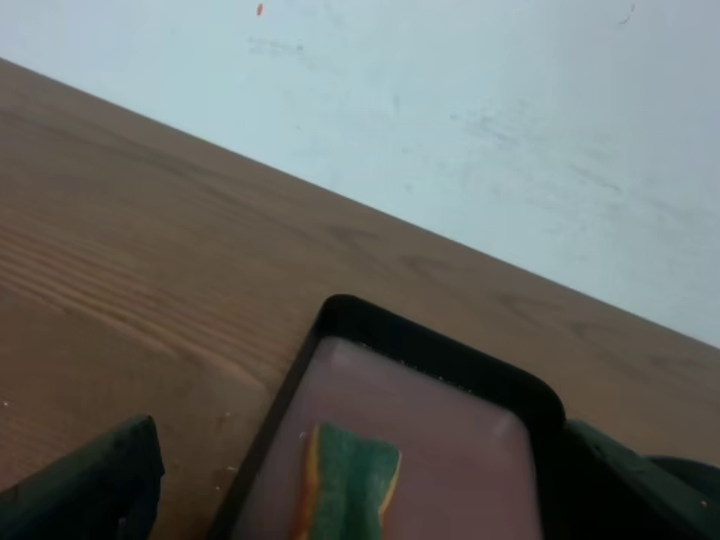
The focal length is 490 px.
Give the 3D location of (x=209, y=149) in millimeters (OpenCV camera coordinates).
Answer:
(-179, -143, 575)

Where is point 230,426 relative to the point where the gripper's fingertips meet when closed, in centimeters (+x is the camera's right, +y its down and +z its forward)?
(-7.4, 5.8, 18.8)

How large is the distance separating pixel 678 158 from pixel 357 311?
0.426 metres

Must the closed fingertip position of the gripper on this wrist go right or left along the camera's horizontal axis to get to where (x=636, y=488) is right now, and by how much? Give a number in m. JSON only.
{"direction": "right", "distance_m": 0.041}

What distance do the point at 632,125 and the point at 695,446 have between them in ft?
1.081

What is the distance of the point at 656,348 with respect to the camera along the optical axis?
1.878ft

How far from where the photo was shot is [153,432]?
95 mm

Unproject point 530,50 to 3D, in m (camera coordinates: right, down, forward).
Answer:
(0.177, -0.229, 0.507)

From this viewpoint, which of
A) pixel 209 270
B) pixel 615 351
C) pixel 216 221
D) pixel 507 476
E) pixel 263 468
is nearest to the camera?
pixel 263 468

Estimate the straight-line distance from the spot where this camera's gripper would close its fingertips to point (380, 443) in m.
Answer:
0.189

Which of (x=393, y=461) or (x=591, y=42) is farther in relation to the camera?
(x=591, y=42)

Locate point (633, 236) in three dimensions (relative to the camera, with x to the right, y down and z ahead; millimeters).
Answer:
(329, -41, 586)

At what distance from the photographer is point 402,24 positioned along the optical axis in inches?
20.01

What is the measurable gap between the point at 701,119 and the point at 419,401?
44.4 centimetres

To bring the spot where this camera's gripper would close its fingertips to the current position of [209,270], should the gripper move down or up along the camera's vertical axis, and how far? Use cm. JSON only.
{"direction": "up", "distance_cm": 3.3}

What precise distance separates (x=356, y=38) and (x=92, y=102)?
31.8 cm

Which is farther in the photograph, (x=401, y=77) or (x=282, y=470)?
(x=401, y=77)

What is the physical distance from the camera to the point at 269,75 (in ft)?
1.794

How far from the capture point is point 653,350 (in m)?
0.566

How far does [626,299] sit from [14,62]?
81.0 cm

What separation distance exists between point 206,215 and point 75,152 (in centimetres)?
14.4

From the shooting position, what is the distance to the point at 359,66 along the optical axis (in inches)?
20.93

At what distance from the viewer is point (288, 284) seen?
417 millimetres

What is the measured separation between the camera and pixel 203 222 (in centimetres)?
44.5

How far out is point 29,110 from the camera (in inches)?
19.63

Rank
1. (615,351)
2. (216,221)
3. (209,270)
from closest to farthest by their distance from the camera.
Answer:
(209,270)
(216,221)
(615,351)

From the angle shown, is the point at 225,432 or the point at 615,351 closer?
the point at 225,432
